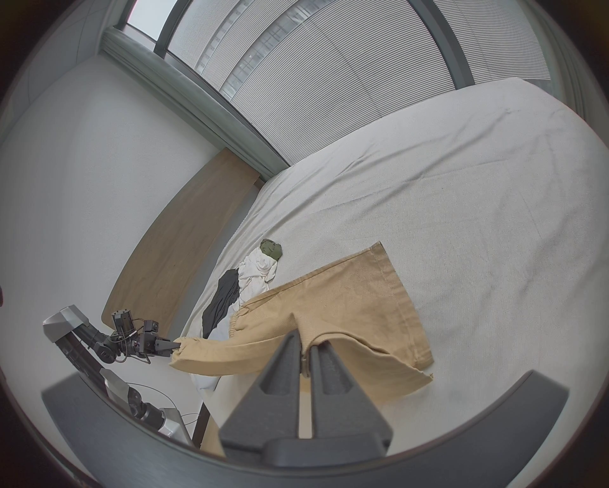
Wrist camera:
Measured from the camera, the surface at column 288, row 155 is 1.237 m away.
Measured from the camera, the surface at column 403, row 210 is 0.328 m away.
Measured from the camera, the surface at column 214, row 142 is 1.115 m away.
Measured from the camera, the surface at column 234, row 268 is 0.750 m away.
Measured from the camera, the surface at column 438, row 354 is 0.156 m away.
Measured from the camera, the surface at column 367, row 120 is 0.833 m away.
